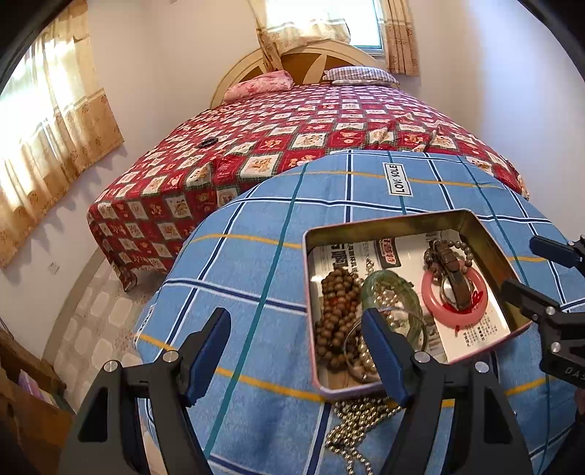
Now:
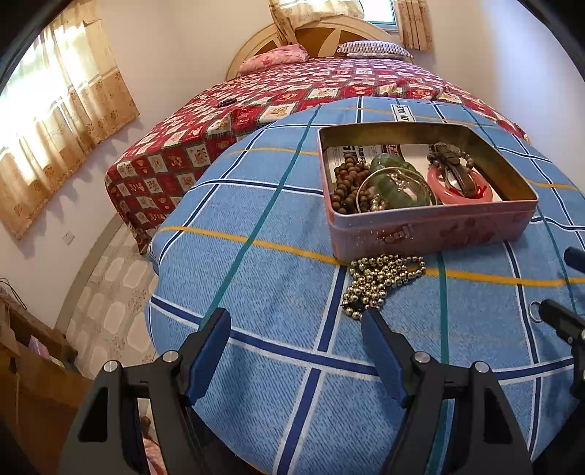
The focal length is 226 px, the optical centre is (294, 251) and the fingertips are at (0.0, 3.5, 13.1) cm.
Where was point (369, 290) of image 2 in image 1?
[350, 433]
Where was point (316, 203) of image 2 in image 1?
[301, 325]
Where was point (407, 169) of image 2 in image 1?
[401, 286]
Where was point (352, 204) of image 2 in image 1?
[339, 346]
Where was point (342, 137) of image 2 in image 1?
[330, 237]
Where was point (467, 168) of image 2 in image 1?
[465, 268]
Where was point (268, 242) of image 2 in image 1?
[254, 379]
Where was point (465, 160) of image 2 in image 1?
[464, 252]
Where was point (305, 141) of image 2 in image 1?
[288, 228]
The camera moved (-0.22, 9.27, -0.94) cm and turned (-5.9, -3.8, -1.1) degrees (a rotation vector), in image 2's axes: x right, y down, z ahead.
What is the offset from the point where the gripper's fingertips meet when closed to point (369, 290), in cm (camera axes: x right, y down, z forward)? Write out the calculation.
Match in image 1: (350, 433)
Lens distortion: too large to triangulate
Depth by eye ≈ 13.7 cm
Right of the camera ≈ 4.8 cm
Down from the camera ≈ 2.5 cm
Offset = (right, down, depth) - fingertips = (4.8, 2.5, 13.7) - (0.0, 3.5, 13.1) = (4.8, -1.0, 0.6) cm
Is that point where the fingertips would close? maybe
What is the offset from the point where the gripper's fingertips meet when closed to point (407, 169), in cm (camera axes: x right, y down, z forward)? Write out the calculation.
Match in image 1: (401, 286)
Lens distortion: too large to triangulate
Depth by eye ≈ 17.0 cm
Right of the camera ≈ 9.8 cm
Down from the camera ≈ -7.2 cm
Offset = (right, down, depth) - fingertips = (9.8, -7.2, 17.0) - (0.0, 3.5, 13.1) = (9.8, -10.7, 3.9) cm
Is that point where the fingertips would close? no
